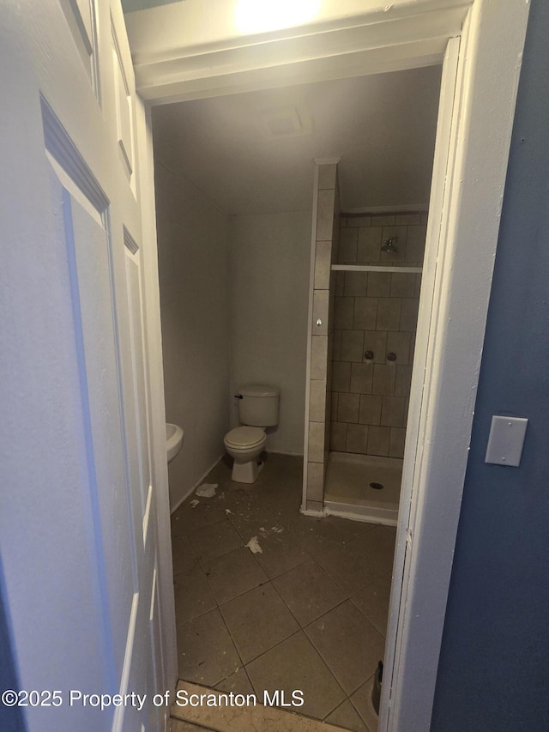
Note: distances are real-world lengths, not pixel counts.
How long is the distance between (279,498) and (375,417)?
1172 mm

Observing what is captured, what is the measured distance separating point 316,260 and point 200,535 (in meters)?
1.96

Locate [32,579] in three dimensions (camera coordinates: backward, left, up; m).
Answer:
(-0.25, 0.20, -0.18)

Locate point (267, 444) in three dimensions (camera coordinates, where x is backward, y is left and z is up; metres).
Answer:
(-3.15, 0.08, -0.82)

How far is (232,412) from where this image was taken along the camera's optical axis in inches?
125

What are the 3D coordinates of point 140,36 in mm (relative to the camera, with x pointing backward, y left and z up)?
(-728, 323, 793)

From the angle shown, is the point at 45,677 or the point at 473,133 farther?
the point at 473,133

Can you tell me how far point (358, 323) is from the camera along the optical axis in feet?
9.18

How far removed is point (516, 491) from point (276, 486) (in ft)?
6.80

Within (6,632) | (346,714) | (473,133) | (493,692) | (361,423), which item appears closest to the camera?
(6,632)

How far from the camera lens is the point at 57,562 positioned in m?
0.29

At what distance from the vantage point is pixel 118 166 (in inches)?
22.6

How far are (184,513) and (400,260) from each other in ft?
8.89

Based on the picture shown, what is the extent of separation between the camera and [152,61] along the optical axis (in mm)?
743

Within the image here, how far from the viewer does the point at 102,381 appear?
17.6 inches

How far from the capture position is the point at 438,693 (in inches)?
31.4

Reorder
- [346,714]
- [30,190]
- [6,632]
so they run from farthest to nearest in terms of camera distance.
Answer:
[346,714], [30,190], [6,632]

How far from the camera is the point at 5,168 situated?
0.75ft

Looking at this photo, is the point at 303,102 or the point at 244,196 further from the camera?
the point at 244,196

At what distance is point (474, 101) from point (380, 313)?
2.21 m

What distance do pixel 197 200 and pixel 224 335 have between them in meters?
1.17

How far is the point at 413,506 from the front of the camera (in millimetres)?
776

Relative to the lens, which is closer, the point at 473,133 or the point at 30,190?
the point at 30,190
